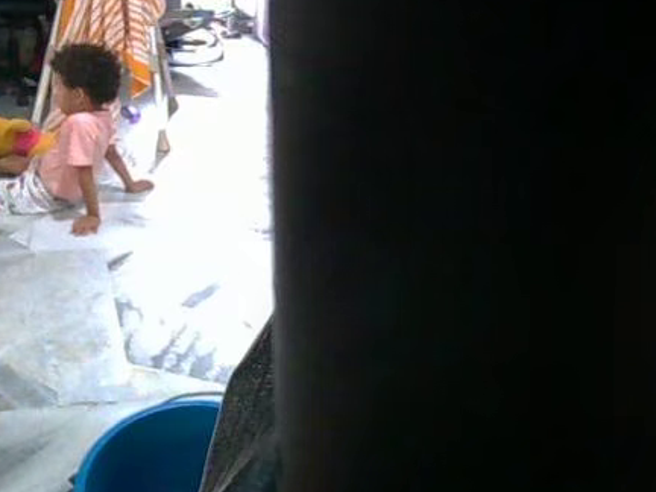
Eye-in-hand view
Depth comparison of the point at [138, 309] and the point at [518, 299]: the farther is the point at [138, 309].
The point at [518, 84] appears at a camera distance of 0.060 metres.
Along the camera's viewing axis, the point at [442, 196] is 0.064 metres out.
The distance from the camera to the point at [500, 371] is 0.069 metres.
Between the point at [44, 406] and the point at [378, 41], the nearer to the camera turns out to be the point at [378, 41].
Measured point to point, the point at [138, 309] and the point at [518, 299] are 1.480 metres apart.
